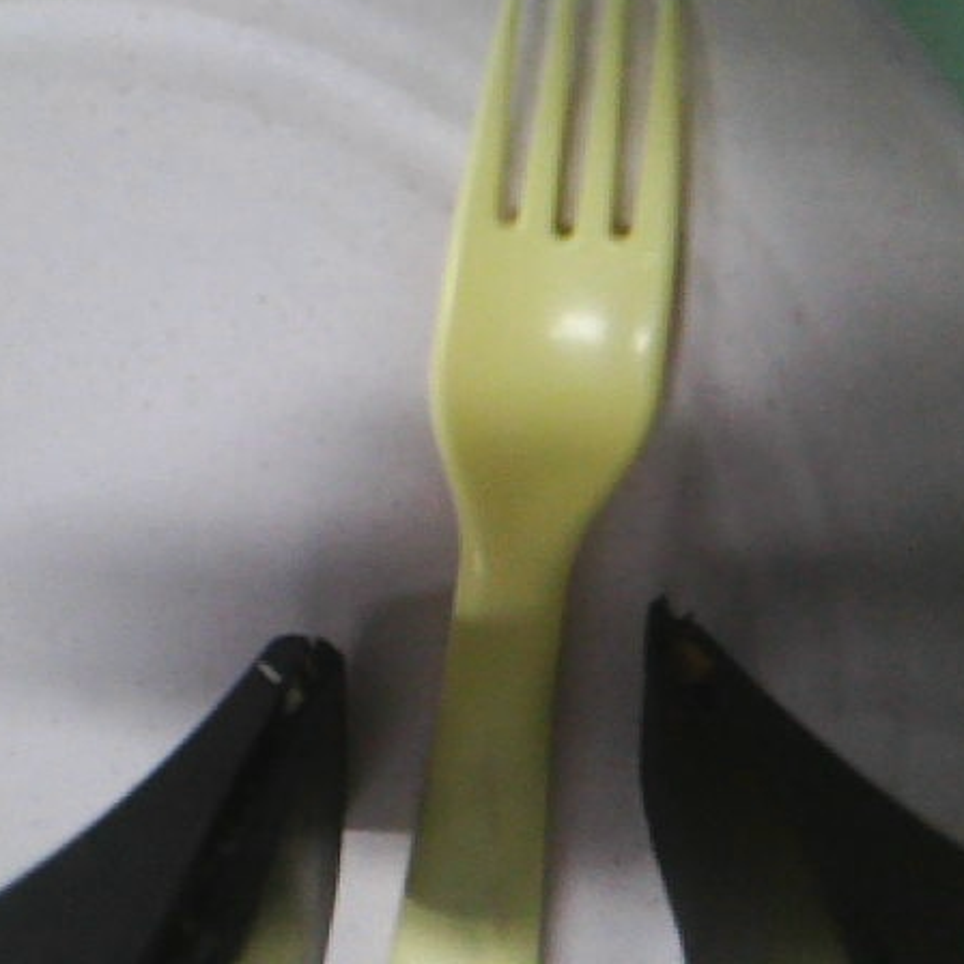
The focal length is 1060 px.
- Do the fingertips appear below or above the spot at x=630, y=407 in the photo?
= below
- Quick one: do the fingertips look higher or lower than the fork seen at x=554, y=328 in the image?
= lower
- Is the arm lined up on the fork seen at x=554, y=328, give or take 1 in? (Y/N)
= N
